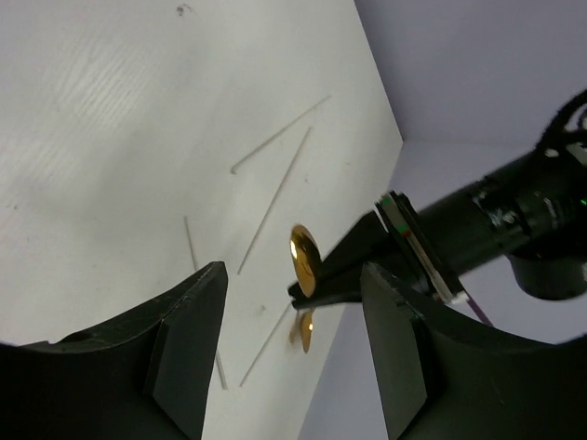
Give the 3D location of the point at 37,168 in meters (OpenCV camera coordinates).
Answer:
(-0.178, -0.036, 0.251)

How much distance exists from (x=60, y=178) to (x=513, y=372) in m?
0.298

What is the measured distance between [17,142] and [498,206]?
0.318m

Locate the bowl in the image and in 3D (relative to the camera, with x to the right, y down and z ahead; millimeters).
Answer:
[304, 261], at (7, 25, 218)

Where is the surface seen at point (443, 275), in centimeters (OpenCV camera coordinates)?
(9.0, 3.3, 22.0)

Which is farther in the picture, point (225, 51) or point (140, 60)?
point (225, 51)

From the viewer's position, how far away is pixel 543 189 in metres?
0.230

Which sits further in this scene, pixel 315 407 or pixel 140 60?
pixel 315 407

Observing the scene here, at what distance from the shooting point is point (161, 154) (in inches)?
13.01

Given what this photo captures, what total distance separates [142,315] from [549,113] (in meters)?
0.797

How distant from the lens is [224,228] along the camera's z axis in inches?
16.23

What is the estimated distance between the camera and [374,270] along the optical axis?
0.423 feet

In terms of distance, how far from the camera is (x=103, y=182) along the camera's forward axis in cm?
29.1

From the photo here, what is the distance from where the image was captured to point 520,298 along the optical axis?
628mm

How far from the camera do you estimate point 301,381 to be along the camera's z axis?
61.8 cm

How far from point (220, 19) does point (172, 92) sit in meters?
0.097

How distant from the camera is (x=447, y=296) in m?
0.216

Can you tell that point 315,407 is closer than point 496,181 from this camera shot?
No
